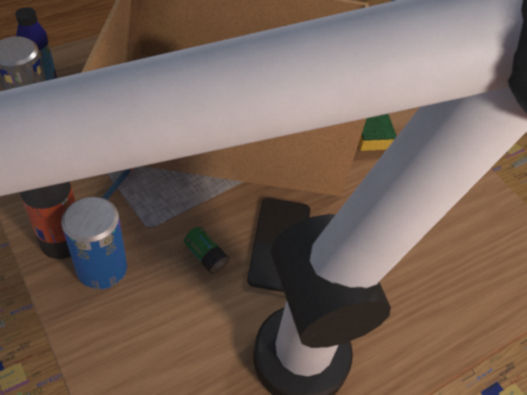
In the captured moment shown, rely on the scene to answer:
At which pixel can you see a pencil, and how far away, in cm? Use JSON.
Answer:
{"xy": [117, 183], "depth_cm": 87.8}

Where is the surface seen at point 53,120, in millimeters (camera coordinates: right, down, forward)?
(-134, -49, 378)

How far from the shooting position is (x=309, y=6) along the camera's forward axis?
3.120 ft

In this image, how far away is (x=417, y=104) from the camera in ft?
1.257

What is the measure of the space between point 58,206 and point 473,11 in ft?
1.764

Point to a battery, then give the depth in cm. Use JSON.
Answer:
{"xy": [206, 249], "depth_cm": 79.7}

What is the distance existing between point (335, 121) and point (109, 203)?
1.342 feet

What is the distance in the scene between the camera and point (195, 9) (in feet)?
3.216

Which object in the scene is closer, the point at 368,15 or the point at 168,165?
the point at 368,15

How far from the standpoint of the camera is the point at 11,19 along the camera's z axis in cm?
133.2

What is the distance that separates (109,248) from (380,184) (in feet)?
1.236

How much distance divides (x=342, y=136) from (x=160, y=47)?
0.418 meters

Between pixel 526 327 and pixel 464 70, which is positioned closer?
pixel 464 70

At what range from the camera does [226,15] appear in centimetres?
98.2

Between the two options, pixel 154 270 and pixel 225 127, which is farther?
pixel 154 270

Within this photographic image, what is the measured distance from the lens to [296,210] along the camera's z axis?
0.881 m

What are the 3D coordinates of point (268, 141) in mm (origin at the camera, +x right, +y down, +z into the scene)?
(8, -78, 838)

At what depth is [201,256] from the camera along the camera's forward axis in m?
0.799

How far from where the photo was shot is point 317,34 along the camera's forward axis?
14.49 inches
